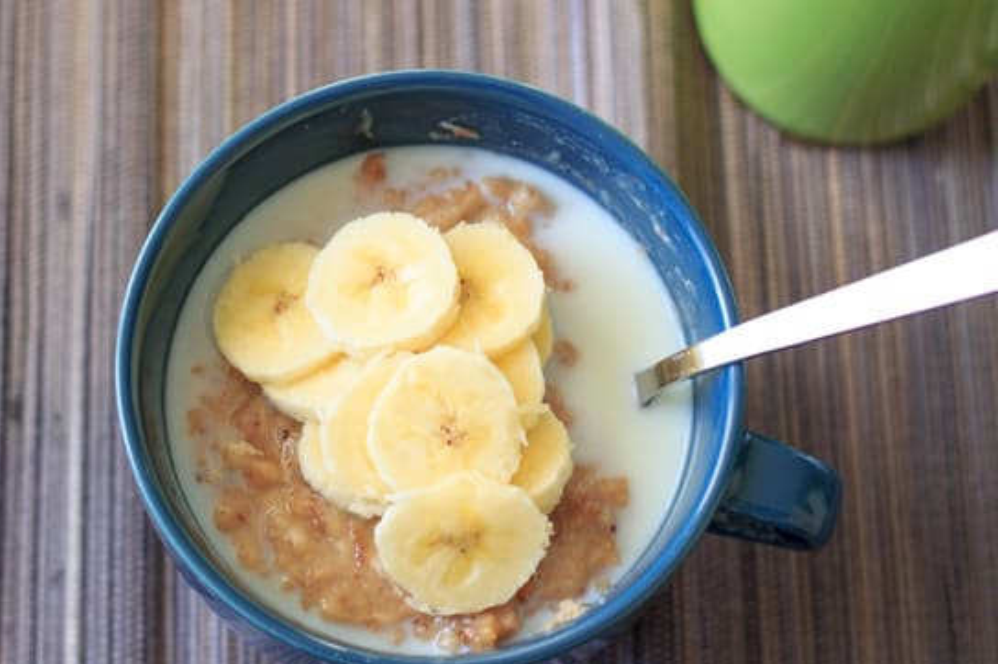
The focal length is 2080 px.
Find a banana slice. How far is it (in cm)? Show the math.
Position in the image: (461, 543)
Edge pixels: (380, 556), (549, 531)
Span in pixels = √((549 − 380)² + (556 − 531)²) = 171 px
Actual span ≈ 3.3 cm
Depth = focal length × actual span / span in pixels = 2080 × 3.3 / 171 = 40.1 cm
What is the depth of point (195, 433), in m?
0.43
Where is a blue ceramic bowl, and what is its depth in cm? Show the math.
Position in the image: (501, 132)
Edge pixels: (193, 177), (815, 540)
Span in pixels = √((815 − 193)² + (540 − 177)²) = 720 px
Actual span ≈ 14.6 cm
Depth = focal length × actual span / span in pixels = 2080 × 14.6 / 720 = 42.2 cm
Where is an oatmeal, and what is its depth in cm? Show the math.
Position in the image: (576, 393)
Edge pixels: (206, 529), (661, 290)
Span in pixels = √((661 − 206)² + (529 − 290)²) = 514 px
Actual span ≈ 10.6 cm
Depth = focal length × actual span / span in pixels = 2080 × 10.6 / 514 = 42.9 cm
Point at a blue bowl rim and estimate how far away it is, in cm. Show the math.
Position in the image: (331, 648)
Edge pixels: (276, 109), (545, 659)
Span in pixels = √((545 − 276)² + (659 − 109)²) = 612 px
Actual span ≈ 11.7 cm
Depth = focal length × actual span / span in pixels = 2080 × 11.7 / 612 = 39.8 cm
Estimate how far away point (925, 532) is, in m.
0.46
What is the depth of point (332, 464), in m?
0.41
